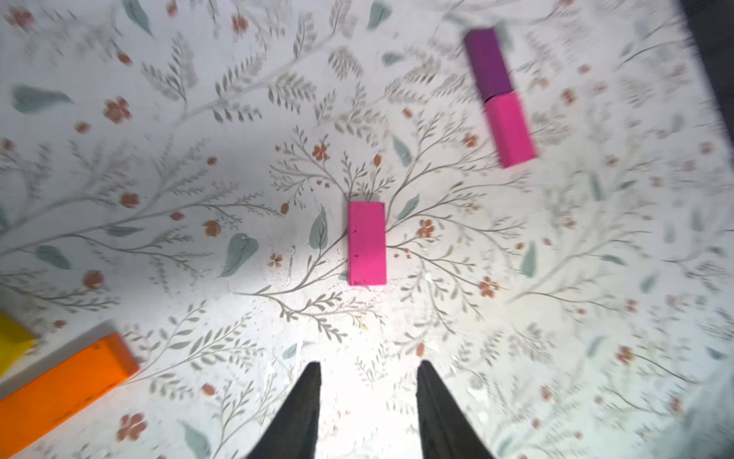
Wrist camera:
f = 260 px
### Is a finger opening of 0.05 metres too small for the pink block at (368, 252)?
nope

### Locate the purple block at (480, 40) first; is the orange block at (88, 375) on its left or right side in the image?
left

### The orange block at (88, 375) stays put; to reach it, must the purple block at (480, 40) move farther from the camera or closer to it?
closer

